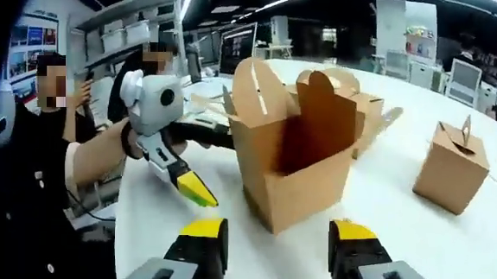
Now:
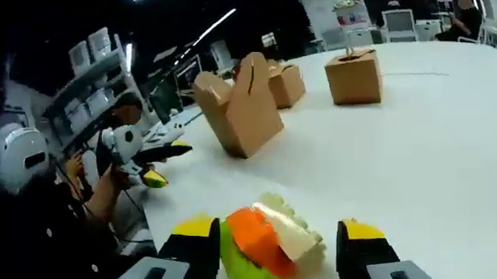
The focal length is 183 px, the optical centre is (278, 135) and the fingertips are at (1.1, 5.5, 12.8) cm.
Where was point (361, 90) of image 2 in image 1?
[453, 193]
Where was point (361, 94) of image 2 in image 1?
[449, 198]
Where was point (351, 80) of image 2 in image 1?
[451, 176]
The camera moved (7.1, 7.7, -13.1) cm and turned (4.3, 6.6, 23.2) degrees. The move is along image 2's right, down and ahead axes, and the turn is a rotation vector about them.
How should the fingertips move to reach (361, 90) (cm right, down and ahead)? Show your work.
Same point in image 1: (453, 193)
Lens distortion: too large to triangulate
Depth by eye ≈ 29.7 cm
Right of the camera ≈ 15.0 cm
Down from the camera ≈ -8.2 cm
Offset = (right, down, depth) − fingertips = (15.0, -8.2, 29.7) − (1.1, 5.5, 12.8) = (13.9, -13.7, 16.9) cm
Would the fingertips close on that exact spot? no
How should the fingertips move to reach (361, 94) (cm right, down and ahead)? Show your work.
Same point in image 1: (449, 198)
Lens distortion: too large to triangulate
Depth by eye ≈ 30.2 cm
Right of the camera ≈ 15.2 cm
Down from the camera ≈ -7.5 cm
Offset = (right, down, depth) − fingertips = (15.2, -7.5, 30.2) − (1.1, 5.5, 12.8) = (14.1, -13.0, 17.4) cm
Would the fingertips close on that exact spot? no
